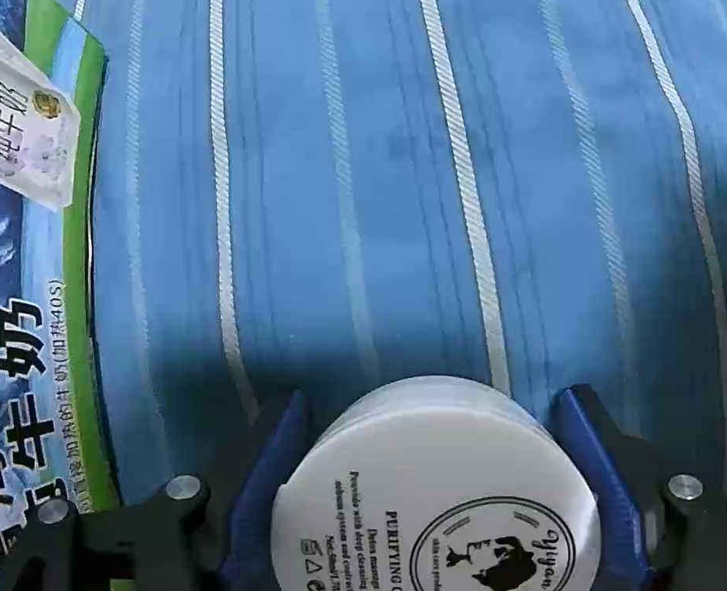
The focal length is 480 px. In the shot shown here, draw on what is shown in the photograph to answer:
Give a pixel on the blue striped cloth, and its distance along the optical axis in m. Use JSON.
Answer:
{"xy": [428, 87], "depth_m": 0.126}

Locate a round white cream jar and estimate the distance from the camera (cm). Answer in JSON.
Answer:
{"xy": [436, 539], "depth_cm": 7.8}

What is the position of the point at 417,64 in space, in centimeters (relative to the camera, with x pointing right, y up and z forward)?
(1.4, 6.6, 12.6)

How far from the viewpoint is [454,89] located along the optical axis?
0.409 feet

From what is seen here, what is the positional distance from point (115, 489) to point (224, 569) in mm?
97

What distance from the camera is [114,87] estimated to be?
141 mm

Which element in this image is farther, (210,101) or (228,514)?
(210,101)

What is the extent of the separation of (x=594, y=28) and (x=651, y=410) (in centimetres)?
11.6

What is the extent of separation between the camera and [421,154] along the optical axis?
125 millimetres

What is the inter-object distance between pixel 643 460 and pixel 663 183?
0.082m

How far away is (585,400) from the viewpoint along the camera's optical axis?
0.332 ft

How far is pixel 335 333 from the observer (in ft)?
0.413

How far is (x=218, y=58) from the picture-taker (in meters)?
0.136

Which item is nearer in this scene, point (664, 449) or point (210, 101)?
point (664, 449)

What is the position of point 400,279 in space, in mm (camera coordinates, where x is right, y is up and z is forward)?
(10, 4, 124)

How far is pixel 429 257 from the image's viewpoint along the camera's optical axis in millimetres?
123

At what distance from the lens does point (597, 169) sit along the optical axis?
0.118m

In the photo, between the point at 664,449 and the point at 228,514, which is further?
the point at 664,449

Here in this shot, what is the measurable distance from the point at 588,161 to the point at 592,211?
15 millimetres
